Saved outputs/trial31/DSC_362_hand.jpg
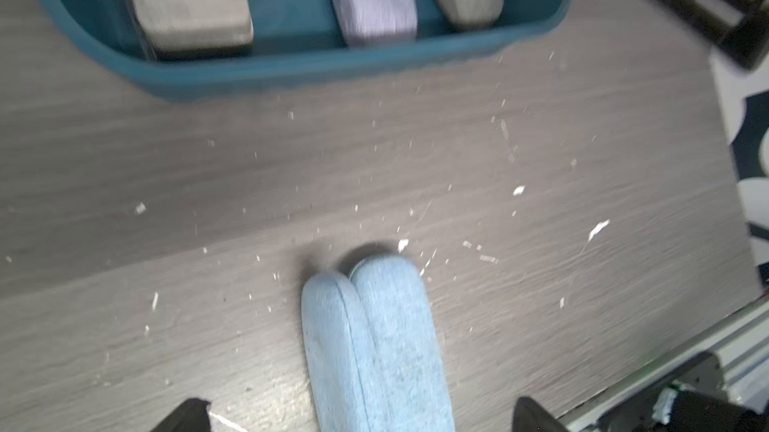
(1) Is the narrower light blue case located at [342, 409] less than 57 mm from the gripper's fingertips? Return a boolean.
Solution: false
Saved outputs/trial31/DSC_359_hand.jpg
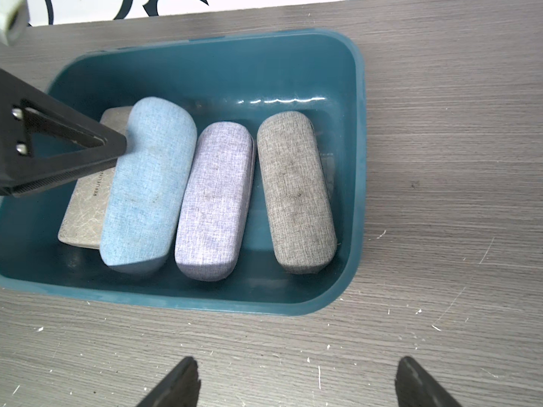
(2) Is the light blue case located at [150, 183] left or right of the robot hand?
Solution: left
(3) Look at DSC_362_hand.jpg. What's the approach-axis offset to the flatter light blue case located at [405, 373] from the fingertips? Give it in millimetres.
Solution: about 109 mm
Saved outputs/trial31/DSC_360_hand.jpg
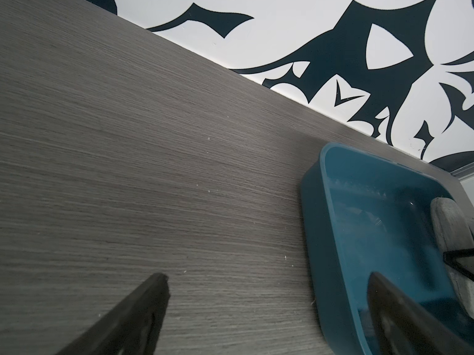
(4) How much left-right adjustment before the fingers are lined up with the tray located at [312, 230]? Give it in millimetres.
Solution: right: 65 mm
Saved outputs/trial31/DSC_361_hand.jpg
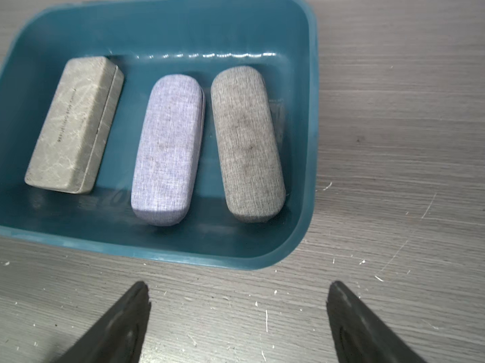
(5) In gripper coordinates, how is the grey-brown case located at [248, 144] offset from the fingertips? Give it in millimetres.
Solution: right: 0 mm, up: 7 mm, forward: 134 mm
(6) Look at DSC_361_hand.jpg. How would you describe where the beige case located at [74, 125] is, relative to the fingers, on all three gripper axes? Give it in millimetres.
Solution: left: 190 mm, up: 10 mm, forward: 175 mm
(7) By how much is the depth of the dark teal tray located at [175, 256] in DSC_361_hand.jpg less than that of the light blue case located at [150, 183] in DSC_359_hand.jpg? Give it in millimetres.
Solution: 66 mm
